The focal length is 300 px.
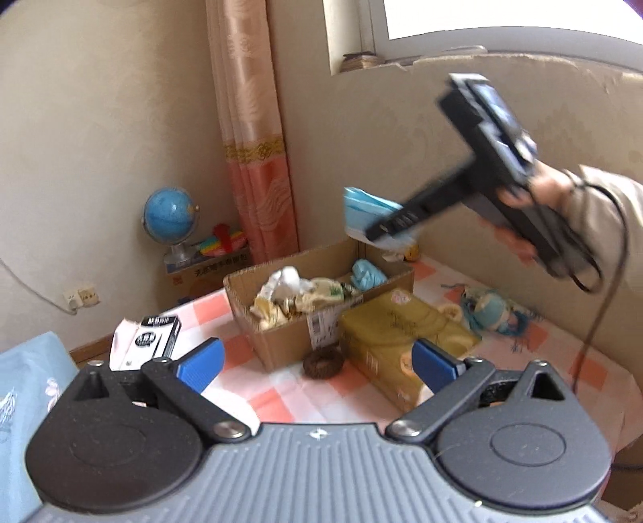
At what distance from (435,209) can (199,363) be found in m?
0.191

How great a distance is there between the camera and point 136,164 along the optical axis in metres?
0.980

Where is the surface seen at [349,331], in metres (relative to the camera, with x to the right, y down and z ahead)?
(0.034, 0.067, 0.323)

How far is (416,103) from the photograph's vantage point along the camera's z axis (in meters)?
0.438

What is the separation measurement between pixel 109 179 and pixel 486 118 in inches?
49.07

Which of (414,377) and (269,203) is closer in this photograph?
(414,377)

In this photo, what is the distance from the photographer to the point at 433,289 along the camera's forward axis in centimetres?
45.3

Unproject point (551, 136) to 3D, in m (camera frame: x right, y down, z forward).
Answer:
(0.300, -0.172, 0.266)

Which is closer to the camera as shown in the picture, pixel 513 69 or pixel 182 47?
pixel 513 69

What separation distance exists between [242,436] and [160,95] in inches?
50.38

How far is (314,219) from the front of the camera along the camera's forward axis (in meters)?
0.906

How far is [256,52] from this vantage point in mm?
701

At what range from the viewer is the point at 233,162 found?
0.927m

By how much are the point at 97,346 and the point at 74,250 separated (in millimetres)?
477

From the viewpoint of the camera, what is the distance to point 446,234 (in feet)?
1.618

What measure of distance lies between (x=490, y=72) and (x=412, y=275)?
320 mm

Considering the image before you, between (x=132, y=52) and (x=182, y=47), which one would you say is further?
(x=182, y=47)

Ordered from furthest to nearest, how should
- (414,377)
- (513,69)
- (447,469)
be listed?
1. (513,69)
2. (414,377)
3. (447,469)

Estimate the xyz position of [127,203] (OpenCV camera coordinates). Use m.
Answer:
(-0.770, -0.273, 1.014)

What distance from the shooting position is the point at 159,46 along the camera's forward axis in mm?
812

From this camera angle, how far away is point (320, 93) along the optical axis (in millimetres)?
649

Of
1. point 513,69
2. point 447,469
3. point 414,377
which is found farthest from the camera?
point 513,69

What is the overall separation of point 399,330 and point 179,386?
0.838 ft
